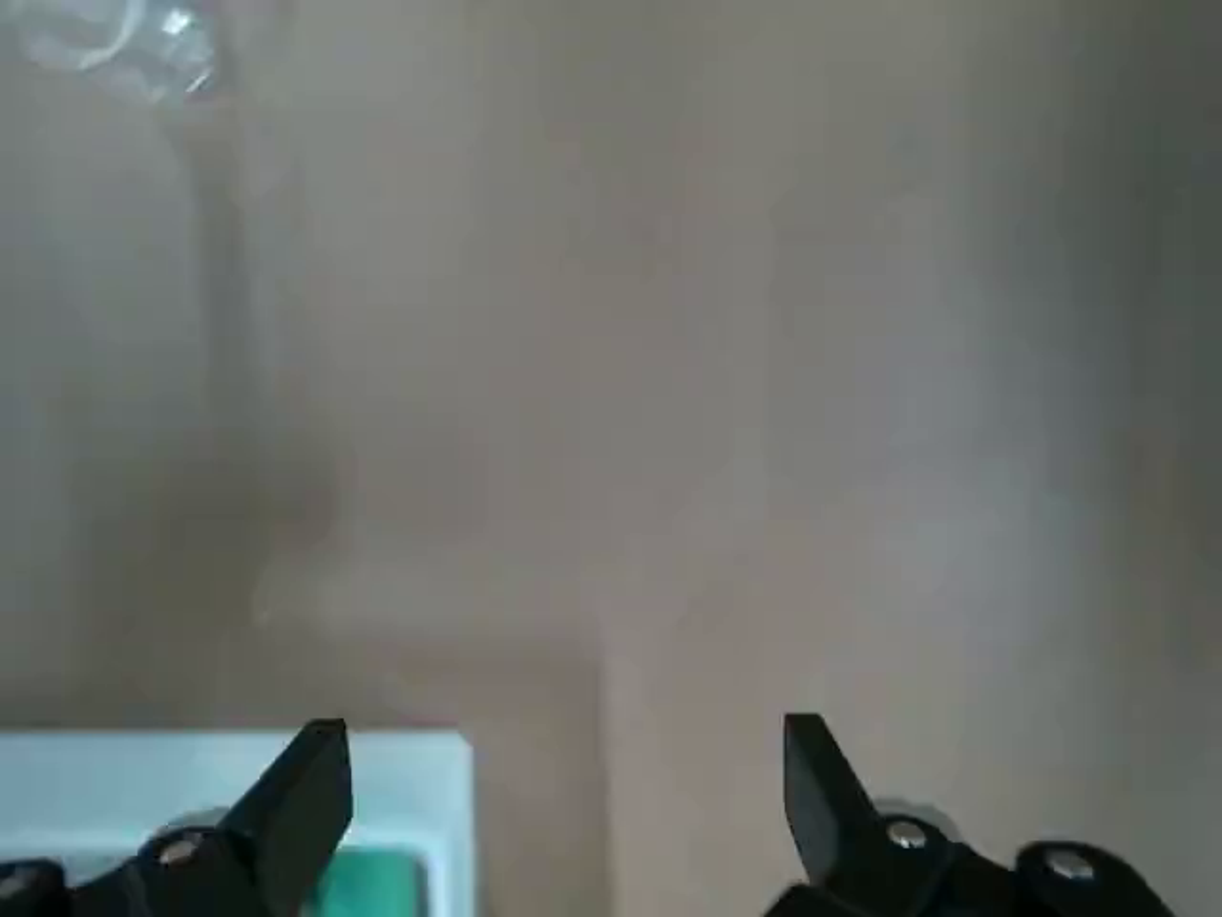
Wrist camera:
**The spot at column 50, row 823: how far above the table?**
Its height is 27 millimeters.

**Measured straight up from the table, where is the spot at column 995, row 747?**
It's 0 millimeters up.

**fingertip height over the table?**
The drop is 199 millimeters.

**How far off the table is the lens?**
The camera is at 345 millimeters.

